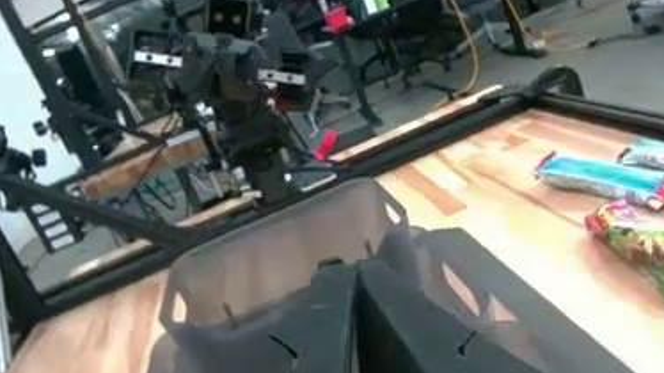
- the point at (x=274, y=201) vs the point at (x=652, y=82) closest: point at (x=274, y=201)
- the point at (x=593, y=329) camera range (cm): 36
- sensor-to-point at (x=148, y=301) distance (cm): 68
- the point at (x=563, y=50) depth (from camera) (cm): 442
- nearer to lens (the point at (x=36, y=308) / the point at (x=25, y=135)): point at (x=36, y=308)
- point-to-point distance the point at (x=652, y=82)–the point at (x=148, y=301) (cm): 325
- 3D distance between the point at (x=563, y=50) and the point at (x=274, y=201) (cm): 420
